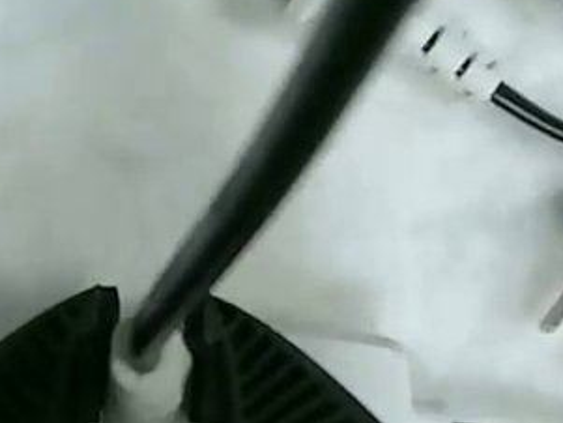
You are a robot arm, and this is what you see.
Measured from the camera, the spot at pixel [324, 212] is 15.1 centimeters away.
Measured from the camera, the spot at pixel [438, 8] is 15.8 centimeters away.
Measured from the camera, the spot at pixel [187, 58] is 15.1 centimeters away.
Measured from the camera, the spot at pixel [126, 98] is 14.9 centimeters away.
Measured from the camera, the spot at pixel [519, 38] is 16.0 centimeters away.
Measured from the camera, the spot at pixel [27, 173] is 14.4 centimeters away.
